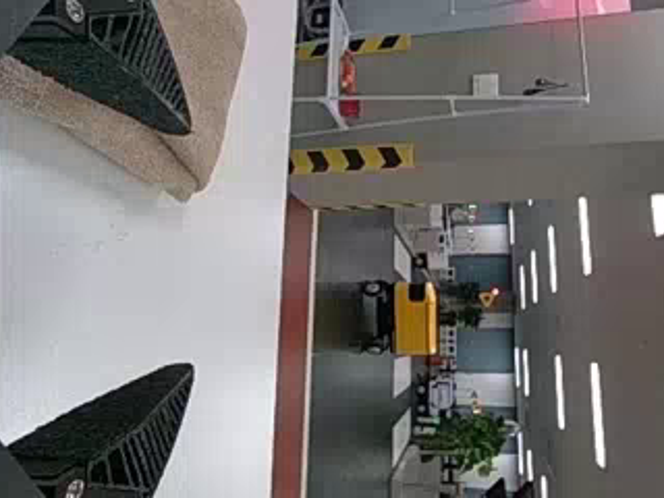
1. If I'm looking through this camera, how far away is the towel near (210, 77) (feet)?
1.2 feet or so.
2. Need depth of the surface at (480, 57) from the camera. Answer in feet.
Somewhere near 7.2 feet.
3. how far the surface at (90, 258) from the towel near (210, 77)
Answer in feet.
About 0.6 feet apart.
